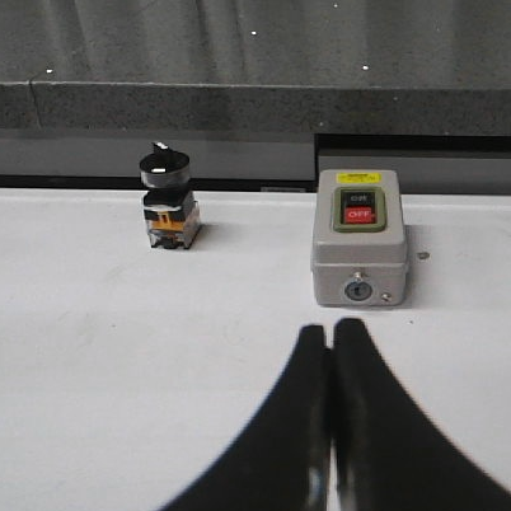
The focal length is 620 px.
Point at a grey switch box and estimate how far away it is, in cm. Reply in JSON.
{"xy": [360, 265], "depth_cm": 37.7}
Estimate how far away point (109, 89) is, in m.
0.492
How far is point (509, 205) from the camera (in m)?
0.507
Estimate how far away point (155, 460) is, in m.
0.299
